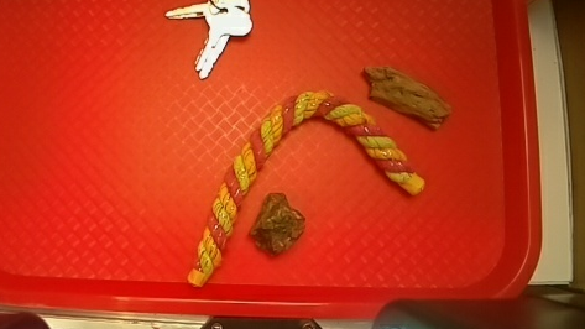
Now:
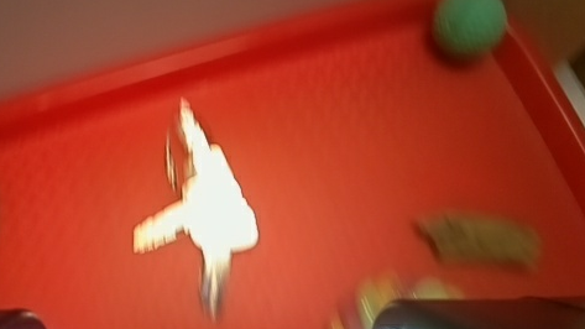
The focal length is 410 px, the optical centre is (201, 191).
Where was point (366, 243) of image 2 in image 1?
[324, 68]
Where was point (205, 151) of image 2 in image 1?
out of view
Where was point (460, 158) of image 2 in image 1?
[421, 38]
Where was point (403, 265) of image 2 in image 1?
[343, 91]
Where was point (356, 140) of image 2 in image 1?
out of view
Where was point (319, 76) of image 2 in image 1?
out of view
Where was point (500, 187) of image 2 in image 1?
[441, 68]
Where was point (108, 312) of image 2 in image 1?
[134, 53]
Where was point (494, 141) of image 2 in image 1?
[453, 36]
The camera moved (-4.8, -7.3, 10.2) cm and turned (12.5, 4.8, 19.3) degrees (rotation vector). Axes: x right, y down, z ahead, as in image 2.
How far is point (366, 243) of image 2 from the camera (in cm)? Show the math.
Match in image 1: (324, 68)
Lens distortion: small
With the camera's turn undone = (324, 68) rotated by (-12.5, -4.8, -19.3) degrees = (253, 135)
Disparity in x = 253 - 366 = -113 px
Pixels from centre = 253 - 201 = 52 px
Depth = (focal length × move right - pixels from centre × move ahead) / disparity = (410 × (-4.8) - 52 × 10.2) / (-113) = (-1968 - 530.4) / (-113) = -2498.4 / (-113) = 22.1 cm
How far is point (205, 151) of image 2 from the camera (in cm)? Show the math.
Match in image 1: out of view, so can't triangulate
Estimated depth ≈ 23.3 cm
